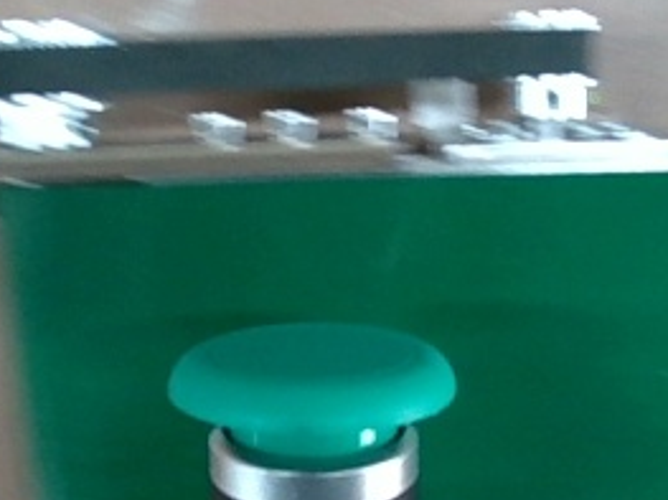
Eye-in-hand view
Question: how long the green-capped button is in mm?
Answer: 39 millimetres

